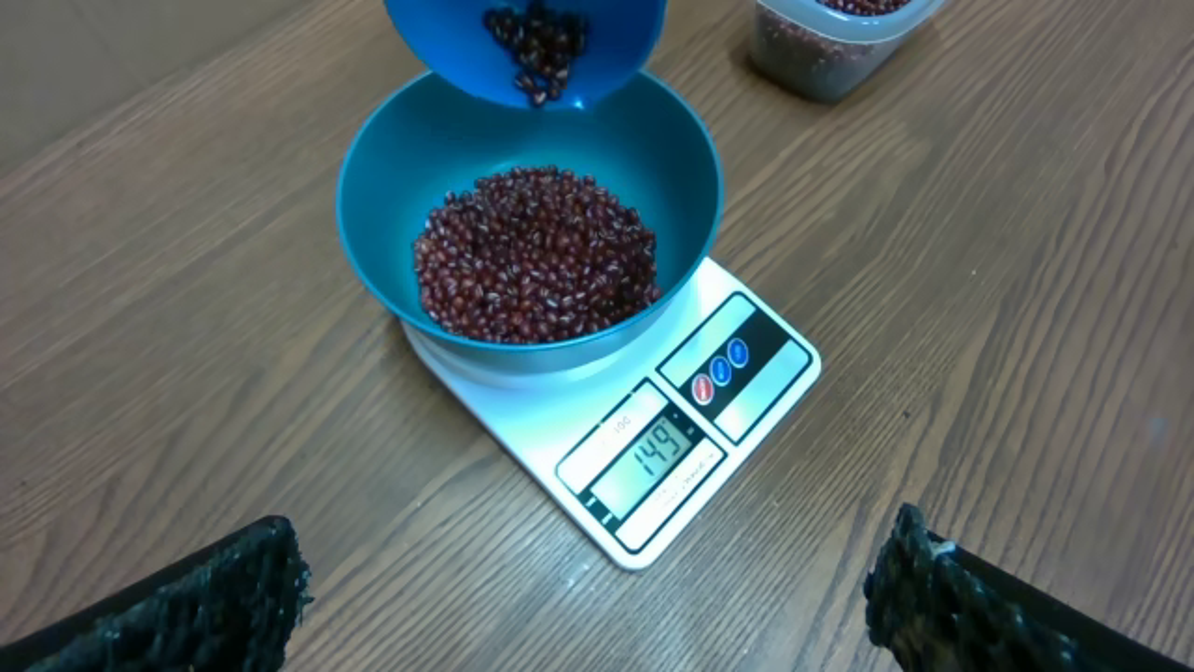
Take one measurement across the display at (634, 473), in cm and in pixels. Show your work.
Real span ≈ 5.0 cm
Endpoints: (605, 504), (676, 430)
Span in pixels = √((676 − 605)² + (504 − 430)²) = 103 px
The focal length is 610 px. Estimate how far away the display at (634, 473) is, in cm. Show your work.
Distance from the camera = focal length × real span ÷ span in pixels = 610 × 5.0 ÷ 103 = 29.6 cm
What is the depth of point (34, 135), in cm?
40.5
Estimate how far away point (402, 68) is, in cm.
44.7
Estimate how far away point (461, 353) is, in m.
0.25
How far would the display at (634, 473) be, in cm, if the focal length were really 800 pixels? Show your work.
Distance from the camera = focal length × real span ÷ span in pixels = 800 × 5.0 ÷ 103 = 38.8 cm
